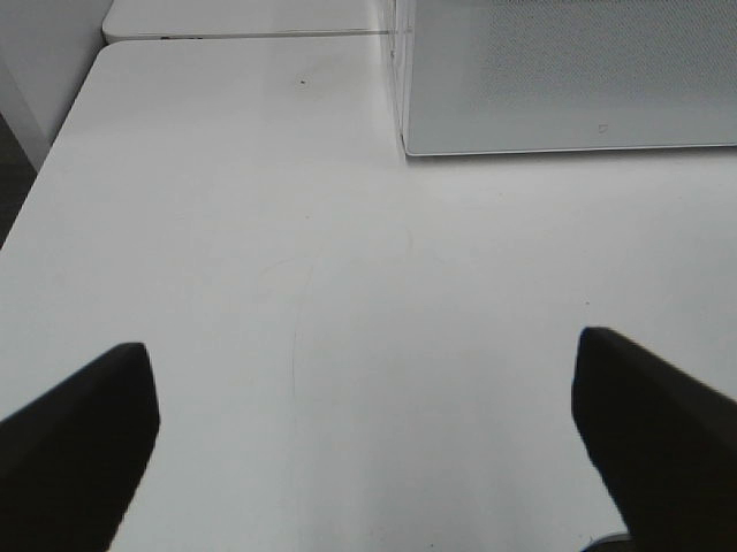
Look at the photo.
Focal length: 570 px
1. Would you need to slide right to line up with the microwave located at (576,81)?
yep
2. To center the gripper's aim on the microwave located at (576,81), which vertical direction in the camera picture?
up
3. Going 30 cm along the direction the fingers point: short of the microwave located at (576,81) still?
yep
